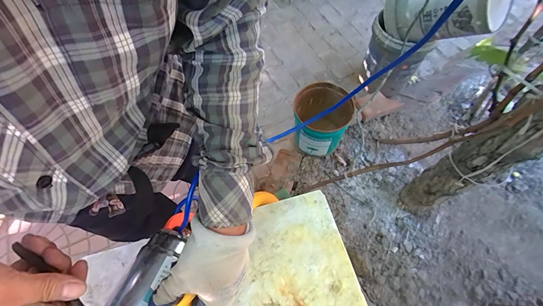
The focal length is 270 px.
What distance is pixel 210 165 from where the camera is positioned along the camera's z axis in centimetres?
28.0

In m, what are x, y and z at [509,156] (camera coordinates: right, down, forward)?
(0.609, 0.008, 0.680)

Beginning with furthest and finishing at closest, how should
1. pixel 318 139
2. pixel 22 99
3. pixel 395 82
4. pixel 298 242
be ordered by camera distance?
pixel 395 82 → pixel 318 139 → pixel 298 242 → pixel 22 99

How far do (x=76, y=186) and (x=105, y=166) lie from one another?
0.101 feet

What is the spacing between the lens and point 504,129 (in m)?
0.67

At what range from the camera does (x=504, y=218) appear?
1.22 meters

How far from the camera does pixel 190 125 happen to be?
488 millimetres

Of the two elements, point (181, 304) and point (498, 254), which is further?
point (498, 254)

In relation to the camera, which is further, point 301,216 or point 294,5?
point 294,5

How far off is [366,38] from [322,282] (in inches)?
72.66

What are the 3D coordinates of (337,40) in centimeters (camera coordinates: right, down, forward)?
(44.3, -75.8, 179.7)

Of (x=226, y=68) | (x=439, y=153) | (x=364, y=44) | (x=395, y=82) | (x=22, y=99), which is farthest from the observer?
(x=364, y=44)

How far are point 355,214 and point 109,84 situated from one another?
108.8 centimetres

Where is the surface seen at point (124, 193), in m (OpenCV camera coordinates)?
(-0.227, 0.063, 0.410)

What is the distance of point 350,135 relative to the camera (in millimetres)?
1325

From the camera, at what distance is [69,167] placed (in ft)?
0.83

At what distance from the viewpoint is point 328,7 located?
1.87 m

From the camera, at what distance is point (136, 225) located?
2.633 feet

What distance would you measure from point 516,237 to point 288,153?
1.10m

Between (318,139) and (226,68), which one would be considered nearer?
(226,68)

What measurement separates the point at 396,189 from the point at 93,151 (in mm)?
1219

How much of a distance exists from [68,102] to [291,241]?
372mm

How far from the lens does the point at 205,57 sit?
27.1cm
